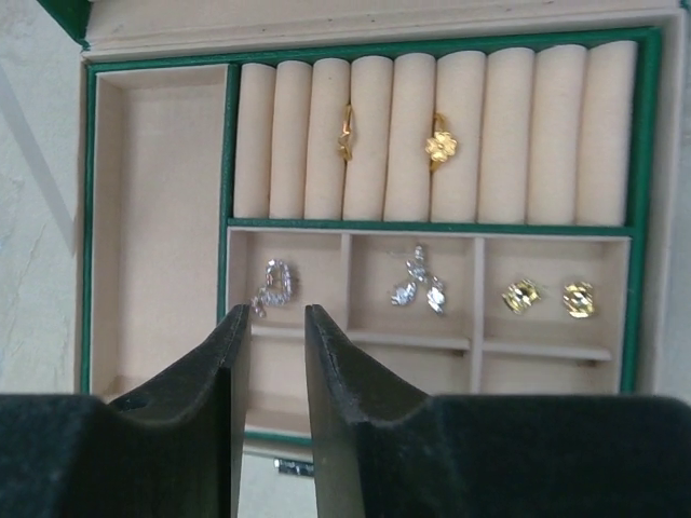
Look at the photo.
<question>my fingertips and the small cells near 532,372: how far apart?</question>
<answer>105 mm</answer>
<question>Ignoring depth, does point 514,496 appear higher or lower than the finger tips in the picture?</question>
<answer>lower</answer>
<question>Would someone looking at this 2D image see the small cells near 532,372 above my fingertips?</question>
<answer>no</answer>
